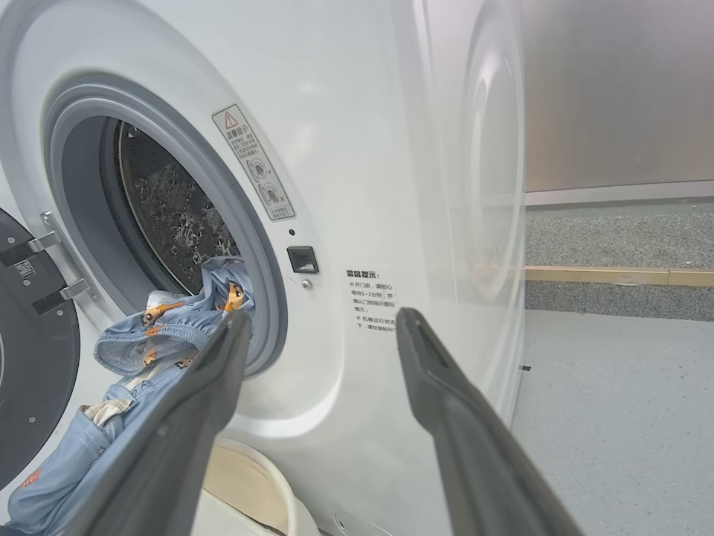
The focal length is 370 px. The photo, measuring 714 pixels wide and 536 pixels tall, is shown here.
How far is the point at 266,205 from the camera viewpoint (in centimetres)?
26.3

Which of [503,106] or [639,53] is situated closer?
[503,106]

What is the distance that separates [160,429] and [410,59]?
0.183 meters

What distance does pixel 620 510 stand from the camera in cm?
50.6

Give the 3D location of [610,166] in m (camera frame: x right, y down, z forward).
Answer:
(0.656, -0.264, 0.990)

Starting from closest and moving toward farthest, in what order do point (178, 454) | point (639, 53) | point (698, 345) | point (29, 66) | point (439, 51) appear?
point (178, 454) → point (439, 51) → point (29, 66) → point (698, 345) → point (639, 53)

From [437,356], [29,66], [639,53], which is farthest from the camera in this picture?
[639,53]

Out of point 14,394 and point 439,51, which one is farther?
point 14,394

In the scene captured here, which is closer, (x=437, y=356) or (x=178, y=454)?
(x=178, y=454)

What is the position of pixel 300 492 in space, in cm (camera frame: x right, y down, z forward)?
(-7.1, 28.3, 45.5)

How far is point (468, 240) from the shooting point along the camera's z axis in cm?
29.1

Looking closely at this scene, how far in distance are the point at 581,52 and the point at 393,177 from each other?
976 mm

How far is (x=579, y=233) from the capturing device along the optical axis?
91.3 cm

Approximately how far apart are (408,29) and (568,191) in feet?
3.325

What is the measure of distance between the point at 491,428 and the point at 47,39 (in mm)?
415

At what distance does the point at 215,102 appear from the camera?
23.4 cm

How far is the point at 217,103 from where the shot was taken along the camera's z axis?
234 mm

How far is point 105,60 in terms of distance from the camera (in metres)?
0.259

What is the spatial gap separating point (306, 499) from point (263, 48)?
49.5 centimetres

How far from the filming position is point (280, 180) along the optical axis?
0.245 meters

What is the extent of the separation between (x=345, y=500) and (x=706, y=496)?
48.9 centimetres

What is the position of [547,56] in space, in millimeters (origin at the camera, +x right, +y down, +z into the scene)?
(460, -512, 910)

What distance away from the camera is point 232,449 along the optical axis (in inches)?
18.16
